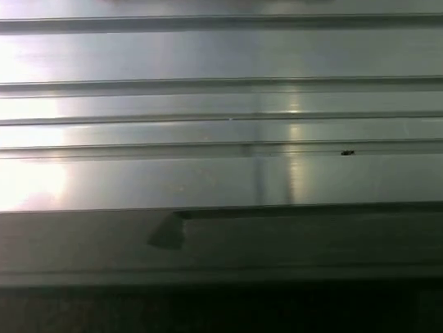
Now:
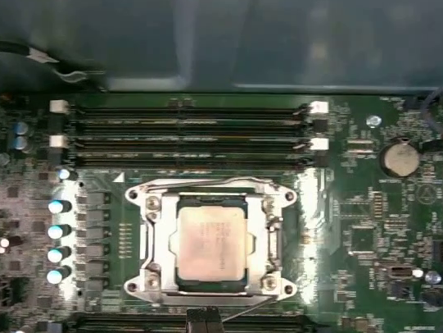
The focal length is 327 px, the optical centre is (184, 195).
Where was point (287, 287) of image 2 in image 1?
out of view
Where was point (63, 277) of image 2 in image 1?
out of view
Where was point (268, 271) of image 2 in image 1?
out of view
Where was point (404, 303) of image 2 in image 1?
out of view
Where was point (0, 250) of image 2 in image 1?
out of view
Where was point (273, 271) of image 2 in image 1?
out of view
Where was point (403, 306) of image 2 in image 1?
out of view
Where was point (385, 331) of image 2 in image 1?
out of view
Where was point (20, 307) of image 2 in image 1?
out of view
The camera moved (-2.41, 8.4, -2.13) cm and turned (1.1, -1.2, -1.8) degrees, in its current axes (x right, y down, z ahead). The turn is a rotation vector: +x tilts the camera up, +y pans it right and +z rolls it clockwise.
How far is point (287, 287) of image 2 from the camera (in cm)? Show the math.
Match in image 1: out of view, so can't triangulate
Depth ≈ 19.6 cm
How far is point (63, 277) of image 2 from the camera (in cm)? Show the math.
Match in image 1: out of view, so can't triangulate
Depth ≈ 19.2 cm
